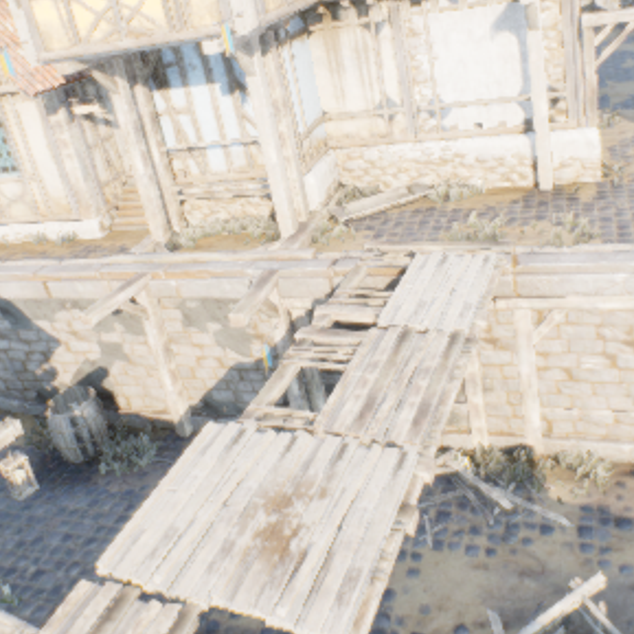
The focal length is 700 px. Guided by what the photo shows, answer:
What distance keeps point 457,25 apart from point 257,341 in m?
6.74

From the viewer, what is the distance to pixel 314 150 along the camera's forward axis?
13.4 meters

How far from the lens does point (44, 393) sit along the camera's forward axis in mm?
15210

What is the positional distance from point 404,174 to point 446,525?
6471 millimetres

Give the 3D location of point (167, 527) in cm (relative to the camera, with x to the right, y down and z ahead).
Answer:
(-138, 188, 697)

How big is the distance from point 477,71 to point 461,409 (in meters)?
6.05

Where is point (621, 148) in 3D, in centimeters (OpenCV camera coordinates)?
(623, -349, 1386)

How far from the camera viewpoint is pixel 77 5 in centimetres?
1025

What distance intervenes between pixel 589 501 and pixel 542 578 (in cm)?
154

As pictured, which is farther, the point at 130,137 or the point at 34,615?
the point at 130,137

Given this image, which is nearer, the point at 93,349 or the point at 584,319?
the point at 584,319

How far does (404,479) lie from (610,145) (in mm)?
10286

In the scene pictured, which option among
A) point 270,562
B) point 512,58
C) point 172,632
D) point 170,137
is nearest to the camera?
point 172,632

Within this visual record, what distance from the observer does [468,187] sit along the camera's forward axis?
44.2ft

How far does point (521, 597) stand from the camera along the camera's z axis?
980 cm

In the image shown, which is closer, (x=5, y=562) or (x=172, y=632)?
(x=172, y=632)

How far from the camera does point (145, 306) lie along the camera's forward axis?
1264 cm

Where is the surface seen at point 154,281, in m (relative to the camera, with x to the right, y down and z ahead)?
(-2.86, -0.70, 12.50)

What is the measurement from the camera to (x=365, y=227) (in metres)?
12.8

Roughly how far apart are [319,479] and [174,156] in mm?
8557

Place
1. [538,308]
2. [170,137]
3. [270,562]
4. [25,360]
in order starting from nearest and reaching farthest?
[270,562] < [538,308] < [170,137] < [25,360]

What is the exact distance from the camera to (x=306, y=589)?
6.09 meters

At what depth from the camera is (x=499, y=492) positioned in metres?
11.3
